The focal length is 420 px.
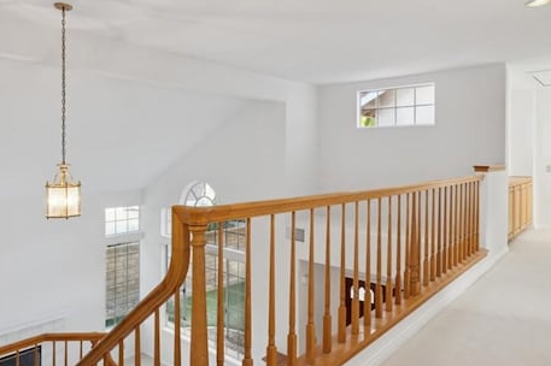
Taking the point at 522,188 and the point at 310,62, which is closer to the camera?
the point at 310,62

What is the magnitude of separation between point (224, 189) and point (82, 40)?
354cm

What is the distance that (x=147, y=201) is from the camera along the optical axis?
8.24 m

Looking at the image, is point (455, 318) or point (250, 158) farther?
point (250, 158)

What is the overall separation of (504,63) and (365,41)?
2.06 metres

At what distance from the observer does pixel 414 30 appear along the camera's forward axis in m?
3.76

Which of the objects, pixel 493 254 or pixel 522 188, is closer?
pixel 493 254

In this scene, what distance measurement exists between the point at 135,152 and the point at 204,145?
117cm

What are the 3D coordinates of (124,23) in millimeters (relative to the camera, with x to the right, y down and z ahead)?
(-1269, -1345, 3393)

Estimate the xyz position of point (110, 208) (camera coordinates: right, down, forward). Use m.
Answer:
(-3.20, 0.49, 7.97)

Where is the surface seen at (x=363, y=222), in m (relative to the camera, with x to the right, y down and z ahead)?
(1.31, 0.58, 6.39)

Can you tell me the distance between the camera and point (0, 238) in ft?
19.3

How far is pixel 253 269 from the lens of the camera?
6.37 meters

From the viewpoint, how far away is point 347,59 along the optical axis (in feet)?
15.8

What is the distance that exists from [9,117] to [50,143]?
2.39 feet

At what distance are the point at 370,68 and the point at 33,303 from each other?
6010mm

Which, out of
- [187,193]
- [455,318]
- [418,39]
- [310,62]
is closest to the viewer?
[455,318]

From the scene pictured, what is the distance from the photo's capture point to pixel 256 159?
20.9 feet

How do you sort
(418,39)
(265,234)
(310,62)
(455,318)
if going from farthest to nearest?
(265,234)
(310,62)
(418,39)
(455,318)

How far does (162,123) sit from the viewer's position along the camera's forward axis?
19.6 ft

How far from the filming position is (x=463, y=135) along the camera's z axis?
547 cm

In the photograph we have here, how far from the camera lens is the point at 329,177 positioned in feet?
21.8

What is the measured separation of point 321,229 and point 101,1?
3.76 m
